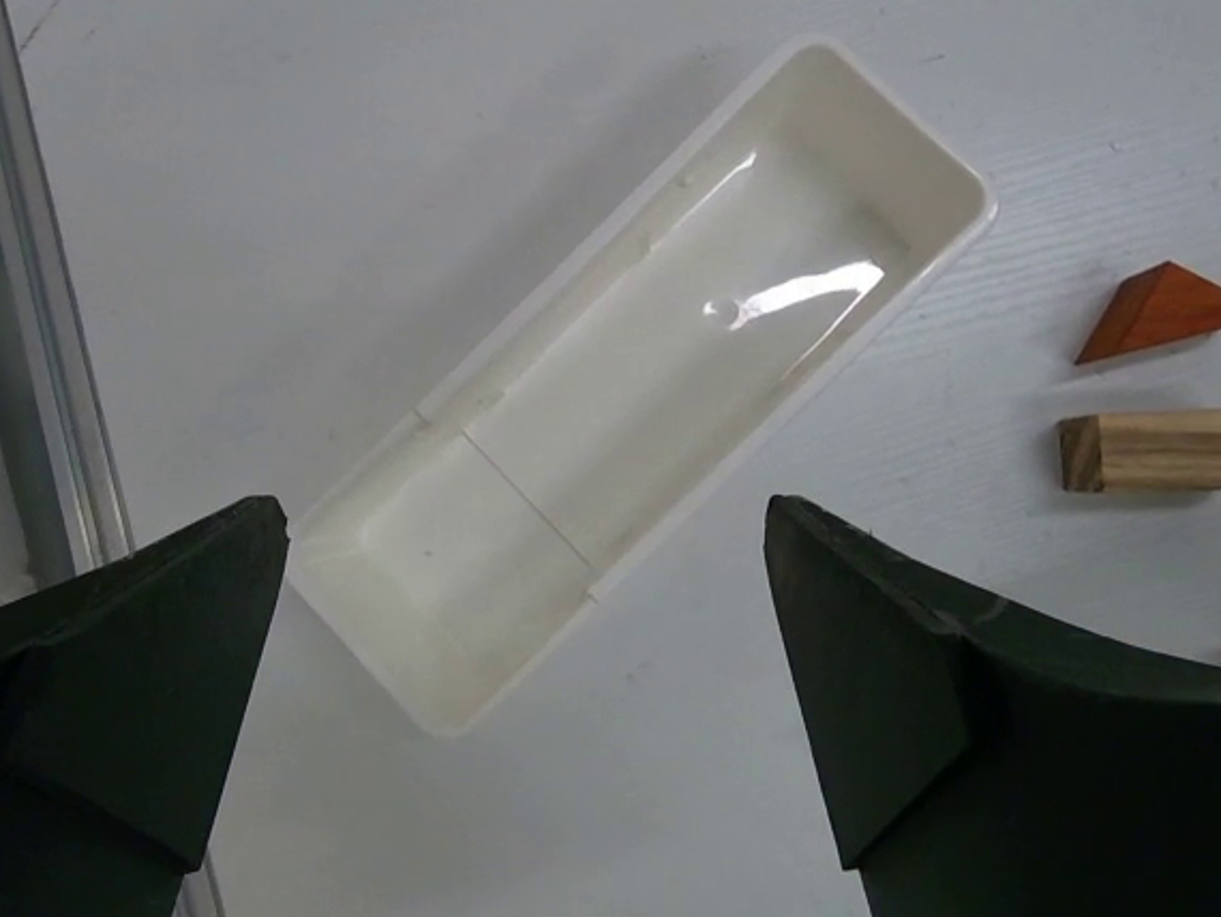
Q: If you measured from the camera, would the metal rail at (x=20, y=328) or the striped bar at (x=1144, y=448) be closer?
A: Should be the striped bar.
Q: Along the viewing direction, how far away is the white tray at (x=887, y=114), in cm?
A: Roughly 29.8 centimeters.
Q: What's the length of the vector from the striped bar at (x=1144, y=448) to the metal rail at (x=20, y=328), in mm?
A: Just about 524 millimeters.
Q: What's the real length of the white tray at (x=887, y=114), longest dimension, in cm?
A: Looks like 27.6 centimeters.
